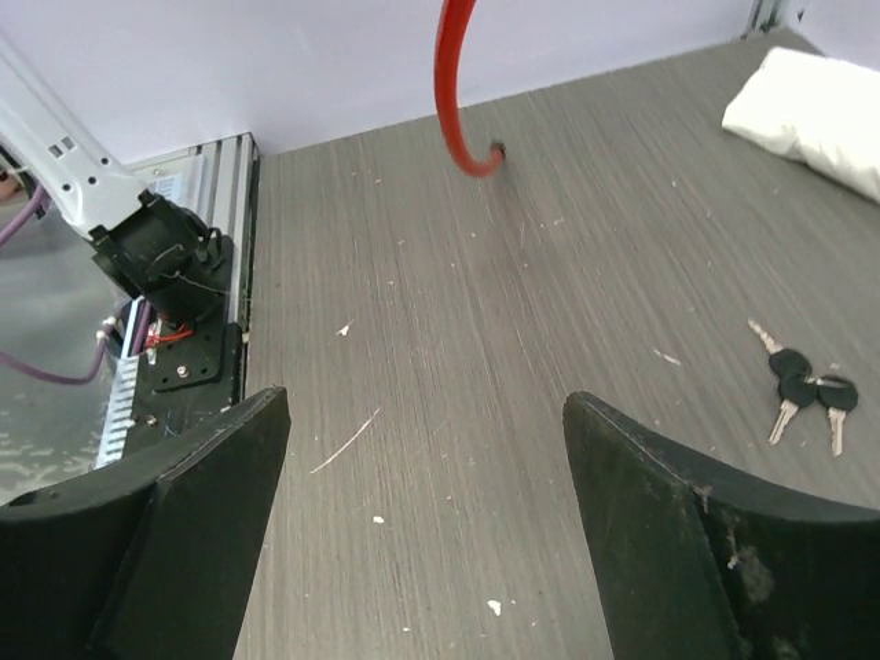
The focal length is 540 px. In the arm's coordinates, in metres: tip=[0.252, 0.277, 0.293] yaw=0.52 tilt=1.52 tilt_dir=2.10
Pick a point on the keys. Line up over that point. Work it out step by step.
Keys: at (805, 389)
Going straight down, the gripper lands at: (480, 605)
Offset right in the image ≈ 0.256 m
Offset up in the image ≈ 0.138 m
Image right, in the arm's axes = (cos(yaw), sin(yaw)) = (cos(0.52), sin(0.52)) = (0.868, 0.497)
Image up, in the arm's axes = (-sin(yaw), cos(yaw)) = (-0.497, 0.868)
Move = offset right * image right + offset up * image up = 0.256 * (0.868, 0.497) + 0.138 * (-0.497, 0.868) = (0.154, 0.247) m
Target = tip + move = (0.252, 0.277) + (0.154, 0.247) = (0.406, 0.524) m
Length of the move = sqrt(0.154^2 + 0.247^2) = 0.291 m
Lined up already (within 0.02 m)? 0.291 >= 0.02, so no
